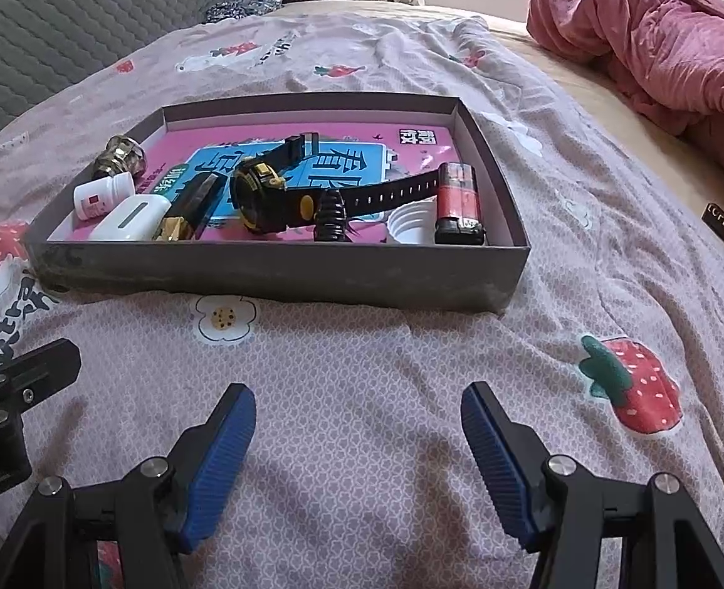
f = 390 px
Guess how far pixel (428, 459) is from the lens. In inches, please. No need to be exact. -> 5 inches
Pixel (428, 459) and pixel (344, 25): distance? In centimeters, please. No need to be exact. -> 85 centimeters
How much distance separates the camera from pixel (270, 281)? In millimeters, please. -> 179 millimeters
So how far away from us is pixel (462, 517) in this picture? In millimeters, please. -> 115 millimeters
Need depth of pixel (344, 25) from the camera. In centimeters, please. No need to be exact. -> 69 centimeters
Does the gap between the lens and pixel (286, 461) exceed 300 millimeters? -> no
